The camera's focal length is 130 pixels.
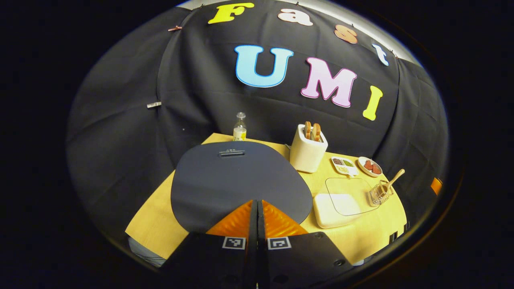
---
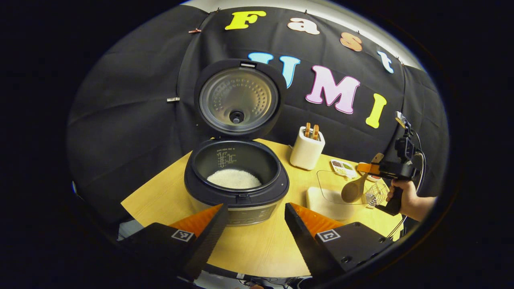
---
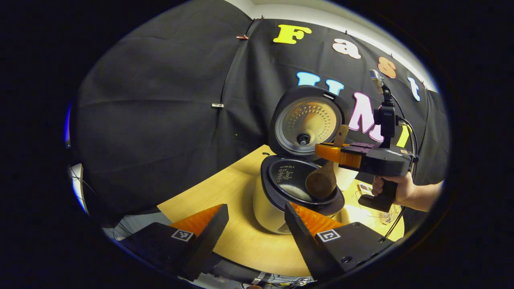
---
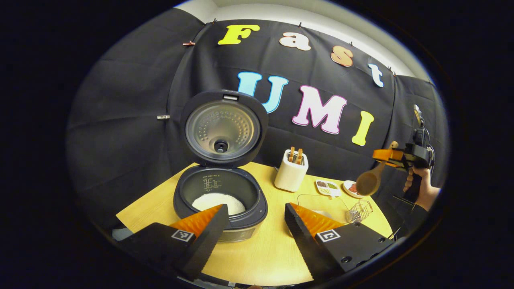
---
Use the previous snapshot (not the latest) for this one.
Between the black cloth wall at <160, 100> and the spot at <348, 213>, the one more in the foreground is the spot at <348, 213>.
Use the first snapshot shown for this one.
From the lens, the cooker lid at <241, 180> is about 19.0 centimeters away.
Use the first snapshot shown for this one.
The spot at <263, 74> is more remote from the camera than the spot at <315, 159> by 11.1 centimeters.
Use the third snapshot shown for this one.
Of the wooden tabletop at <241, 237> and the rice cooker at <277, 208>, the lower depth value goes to the rice cooker.
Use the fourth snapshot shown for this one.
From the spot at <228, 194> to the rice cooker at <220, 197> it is 3.4 centimeters.
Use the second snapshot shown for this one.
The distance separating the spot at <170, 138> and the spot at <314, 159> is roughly 94.3 centimeters.
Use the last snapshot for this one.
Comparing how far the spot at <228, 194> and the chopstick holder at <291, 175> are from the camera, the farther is the chopstick holder at <291, 175>.
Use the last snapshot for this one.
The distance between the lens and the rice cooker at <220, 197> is 38.4 centimeters.
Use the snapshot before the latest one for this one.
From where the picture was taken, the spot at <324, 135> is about 36.2 centimeters away.
